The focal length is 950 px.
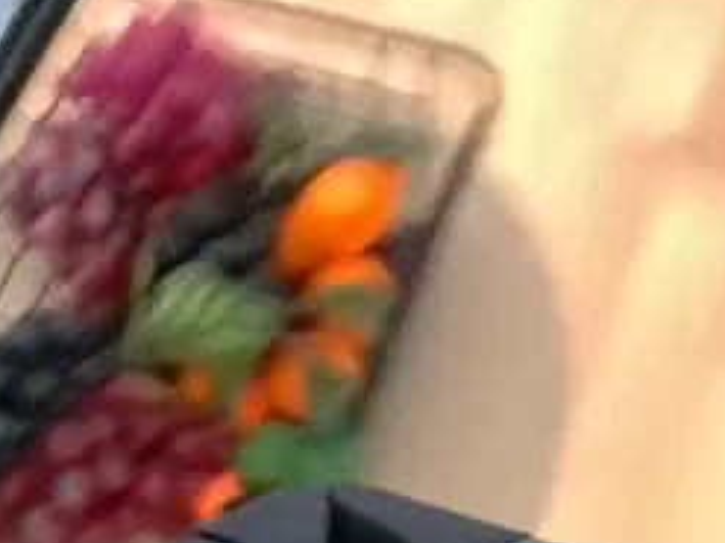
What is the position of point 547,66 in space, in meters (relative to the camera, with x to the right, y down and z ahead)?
(0.103, -0.116, 0.581)

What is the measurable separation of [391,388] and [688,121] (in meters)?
0.222

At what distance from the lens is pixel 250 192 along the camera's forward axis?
1.408 feet

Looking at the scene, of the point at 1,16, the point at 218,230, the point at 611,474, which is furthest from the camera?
the point at 1,16

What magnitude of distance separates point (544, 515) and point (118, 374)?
8.60 inches

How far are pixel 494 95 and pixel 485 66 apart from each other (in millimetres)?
22

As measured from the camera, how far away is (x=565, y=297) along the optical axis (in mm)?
514

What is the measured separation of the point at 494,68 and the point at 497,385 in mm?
196

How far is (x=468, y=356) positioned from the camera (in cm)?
50.2

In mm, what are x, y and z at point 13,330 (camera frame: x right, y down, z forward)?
(-140, 23, 367)

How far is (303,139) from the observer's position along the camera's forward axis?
1.510 ft

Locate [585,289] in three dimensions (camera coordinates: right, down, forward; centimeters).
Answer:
(11.4, 1.1, 51.6)

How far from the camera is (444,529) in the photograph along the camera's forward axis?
3.41 inches

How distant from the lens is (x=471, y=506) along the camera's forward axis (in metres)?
0.467

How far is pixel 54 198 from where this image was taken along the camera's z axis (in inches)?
15.70

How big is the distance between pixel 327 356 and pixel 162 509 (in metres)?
0.103

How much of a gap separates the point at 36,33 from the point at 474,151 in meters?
0.283

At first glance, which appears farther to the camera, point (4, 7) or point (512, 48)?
point (4, 7)

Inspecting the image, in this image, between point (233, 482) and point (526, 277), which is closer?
point (233, 482)

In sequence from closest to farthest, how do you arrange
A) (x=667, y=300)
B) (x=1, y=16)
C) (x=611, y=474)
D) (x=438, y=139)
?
(x=611, y=474), (x=667, y=300), (x=438, y=139), (x=1, y=16)

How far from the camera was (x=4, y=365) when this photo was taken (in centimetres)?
35.3

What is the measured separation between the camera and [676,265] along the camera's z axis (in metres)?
0.519
